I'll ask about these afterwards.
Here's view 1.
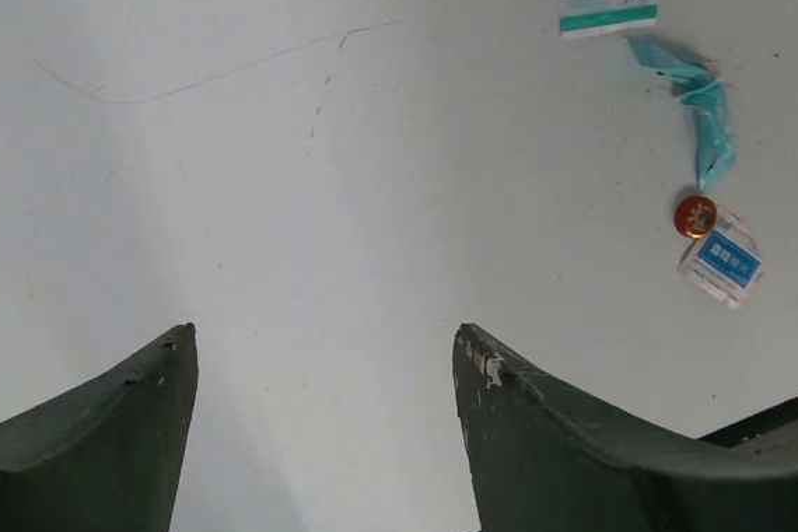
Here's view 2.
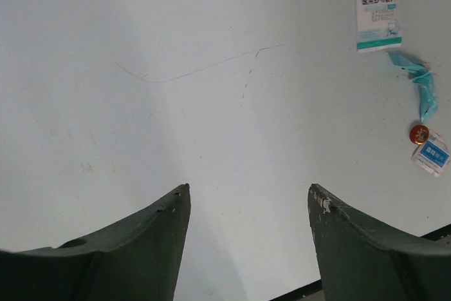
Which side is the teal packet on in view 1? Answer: Right.
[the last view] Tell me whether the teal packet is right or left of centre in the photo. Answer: Right.
